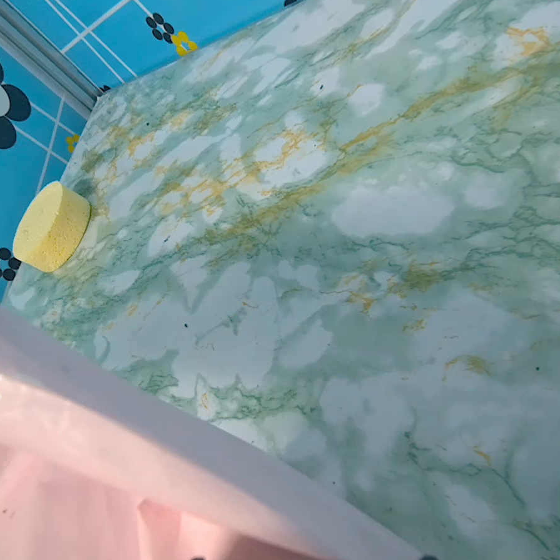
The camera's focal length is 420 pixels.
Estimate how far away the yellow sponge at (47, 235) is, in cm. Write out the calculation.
Actual span ≈ 9.5 cm
Edge pixels: (30, 264), (73, 192)
Span in the image = √((73 − 30)² + (264 − 192)²) = 84 px
Distance from the camera = focal length × actual span ÷ span in the image = 420 × 9.5 ÷ 84 = 47.5 cm
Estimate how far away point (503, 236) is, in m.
0.22
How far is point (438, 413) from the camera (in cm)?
21.0
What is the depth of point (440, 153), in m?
0.26
